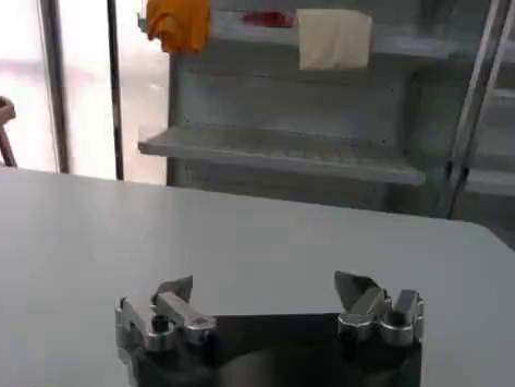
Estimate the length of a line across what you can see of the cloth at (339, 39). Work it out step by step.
Actual size ~ 19.3 cm
Endpoints: (299, 39), (370, 39)
Size in the image = 370 - 299 = 71 px
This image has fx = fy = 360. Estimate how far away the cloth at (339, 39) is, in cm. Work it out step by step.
Distance = focal length * actual size / size in the image = 360 * 19.3 / 71 = 97.9 cm
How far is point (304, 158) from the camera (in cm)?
113.6
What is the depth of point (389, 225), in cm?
53.6
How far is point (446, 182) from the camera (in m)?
0.989
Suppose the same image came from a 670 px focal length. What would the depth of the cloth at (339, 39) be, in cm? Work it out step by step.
Distance = focal length * actual size / size in the image = 670 * 19.3 / 71 = 182.1 cm
